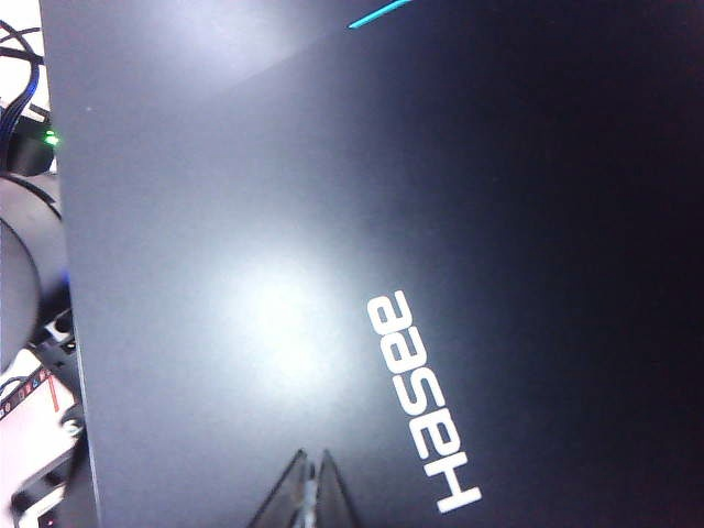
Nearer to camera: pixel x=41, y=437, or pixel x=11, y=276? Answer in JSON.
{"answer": "pixel x=11, y=276"}
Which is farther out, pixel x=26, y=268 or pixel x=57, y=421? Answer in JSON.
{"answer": "pixel x=57, y=421"}
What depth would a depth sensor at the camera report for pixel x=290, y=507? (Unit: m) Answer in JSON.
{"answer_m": 0.079}
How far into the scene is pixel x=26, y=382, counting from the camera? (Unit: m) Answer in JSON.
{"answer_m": 0.521}
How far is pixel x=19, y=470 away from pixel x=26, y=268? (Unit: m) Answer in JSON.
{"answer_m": 0.494}
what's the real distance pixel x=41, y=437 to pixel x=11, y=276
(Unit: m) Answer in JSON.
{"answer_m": 0.448}
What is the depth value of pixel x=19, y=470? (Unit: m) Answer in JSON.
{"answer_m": 0.512}
